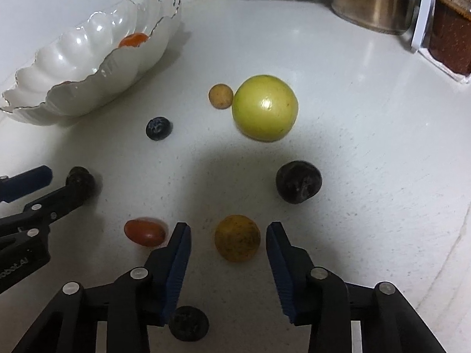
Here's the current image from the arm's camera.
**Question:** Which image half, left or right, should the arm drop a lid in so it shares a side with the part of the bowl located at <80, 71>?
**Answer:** Left

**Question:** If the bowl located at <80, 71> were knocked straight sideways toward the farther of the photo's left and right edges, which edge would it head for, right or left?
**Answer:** Right

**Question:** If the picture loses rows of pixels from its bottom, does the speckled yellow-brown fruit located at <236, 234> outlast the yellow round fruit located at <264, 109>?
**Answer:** No

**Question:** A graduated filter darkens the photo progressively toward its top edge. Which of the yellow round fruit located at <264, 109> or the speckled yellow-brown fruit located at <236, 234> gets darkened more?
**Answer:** The yellow round fruit

